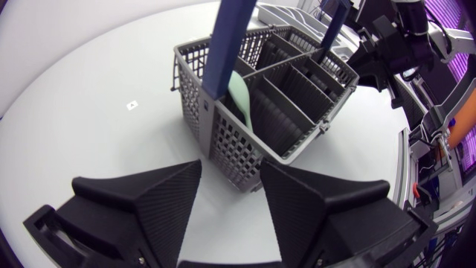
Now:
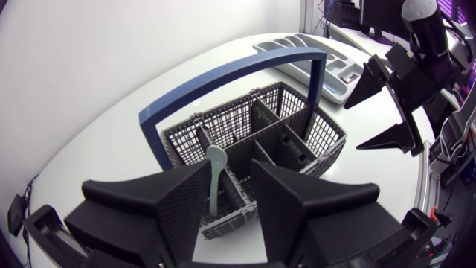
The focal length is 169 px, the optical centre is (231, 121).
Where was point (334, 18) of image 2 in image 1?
[329, 10]
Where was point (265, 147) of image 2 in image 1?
[279, 75]
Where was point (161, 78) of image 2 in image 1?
[155, 16]
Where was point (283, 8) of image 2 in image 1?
out of view
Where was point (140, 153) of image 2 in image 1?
[123, 78]
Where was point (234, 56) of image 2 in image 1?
hidden
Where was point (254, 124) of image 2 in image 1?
[266, 56]
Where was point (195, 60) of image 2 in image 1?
[193, 7]
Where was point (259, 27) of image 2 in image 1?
out of view
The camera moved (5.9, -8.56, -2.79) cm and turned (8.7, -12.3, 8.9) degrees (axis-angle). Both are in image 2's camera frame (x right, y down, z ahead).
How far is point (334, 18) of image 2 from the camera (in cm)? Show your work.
Match in image 1: (329, 10)
Lens distortion: too large to triangulate
Estimated depth: about 94.1 cm
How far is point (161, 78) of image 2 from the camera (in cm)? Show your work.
Match in image 1: (155, 16)
Lens distortion: too large to triangulate
Estimated depth: about 57.2 cm
